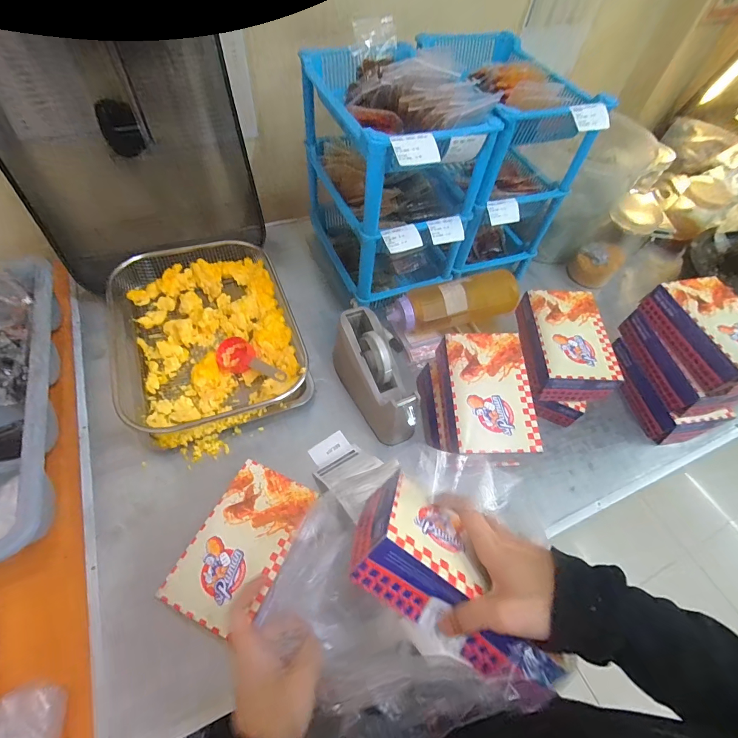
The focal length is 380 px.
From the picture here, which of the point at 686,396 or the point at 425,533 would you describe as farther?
the point at 686,396

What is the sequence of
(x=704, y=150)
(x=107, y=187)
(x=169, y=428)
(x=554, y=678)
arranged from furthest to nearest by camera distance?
(x=704, y=150), (x=107, y=187), (x=169, y=428), (x=554, y=678)

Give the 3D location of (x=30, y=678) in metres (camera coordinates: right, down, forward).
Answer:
(-0.374, 0.342, 0.423)

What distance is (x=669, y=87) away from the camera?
1088 mm

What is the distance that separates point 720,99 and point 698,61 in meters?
0.121

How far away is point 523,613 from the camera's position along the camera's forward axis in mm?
276

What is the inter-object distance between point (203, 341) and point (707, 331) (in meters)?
0.782

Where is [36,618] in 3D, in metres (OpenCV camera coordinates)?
(-0.400, 0.300, 0.460)

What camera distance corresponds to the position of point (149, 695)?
422 mm

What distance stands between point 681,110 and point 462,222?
3.271 feet

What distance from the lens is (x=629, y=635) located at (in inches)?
10.87

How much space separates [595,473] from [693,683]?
366 millimetres

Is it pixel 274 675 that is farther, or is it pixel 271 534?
pixel 271 534

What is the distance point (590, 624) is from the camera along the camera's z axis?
28.8 centimetres

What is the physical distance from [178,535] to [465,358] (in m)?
0.455

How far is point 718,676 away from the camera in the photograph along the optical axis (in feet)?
0.826

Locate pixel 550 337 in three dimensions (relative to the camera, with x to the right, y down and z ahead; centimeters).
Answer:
(27.9, -4.9, 58.9)

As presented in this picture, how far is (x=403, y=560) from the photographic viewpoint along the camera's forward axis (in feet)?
0.984

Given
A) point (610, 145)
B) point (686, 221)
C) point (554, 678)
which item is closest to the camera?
point (554, 678)

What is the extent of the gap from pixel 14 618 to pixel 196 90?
2.713 feet

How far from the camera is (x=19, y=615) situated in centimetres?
45.9

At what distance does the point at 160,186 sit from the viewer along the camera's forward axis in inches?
29.99

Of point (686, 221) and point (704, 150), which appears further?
point (704, 150)
